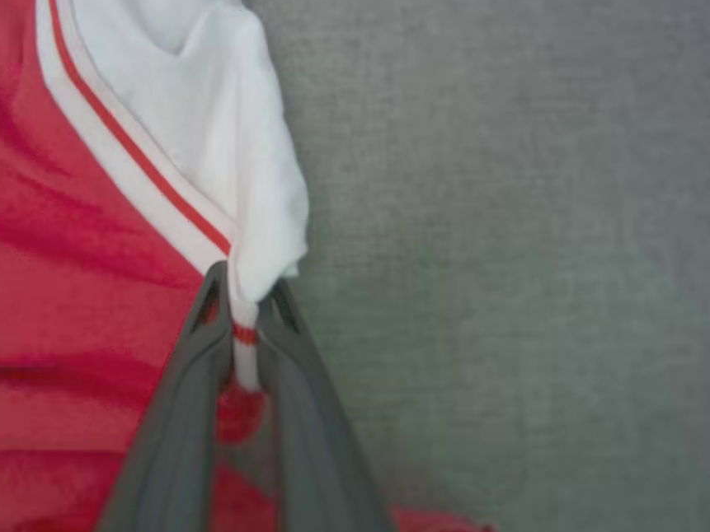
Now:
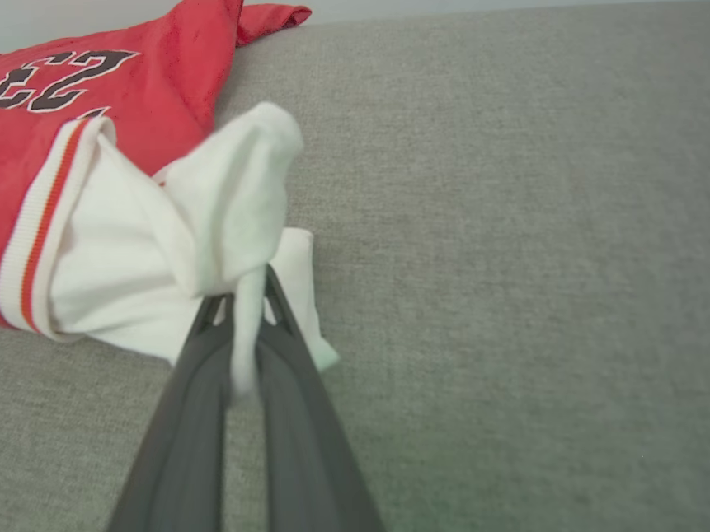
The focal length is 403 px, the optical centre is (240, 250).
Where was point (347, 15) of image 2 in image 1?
out of view
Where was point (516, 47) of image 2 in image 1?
out of view
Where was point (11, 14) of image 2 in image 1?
out of view
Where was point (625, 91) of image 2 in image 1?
out of view
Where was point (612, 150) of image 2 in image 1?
out of view
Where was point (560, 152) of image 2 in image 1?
out of view
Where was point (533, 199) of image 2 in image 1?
out of view
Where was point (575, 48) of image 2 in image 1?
out of view
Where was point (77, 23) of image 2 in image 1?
out of view
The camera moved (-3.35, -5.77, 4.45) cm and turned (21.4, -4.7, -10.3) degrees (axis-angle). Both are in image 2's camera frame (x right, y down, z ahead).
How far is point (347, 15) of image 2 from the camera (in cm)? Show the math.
In image 1: out of view, so can't triangulate
Depth by eye ≈ 39.9 cm
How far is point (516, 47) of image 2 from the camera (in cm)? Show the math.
In image 1: out of view, so can't triangulate
Depth by eye ≈ 20.3 cm
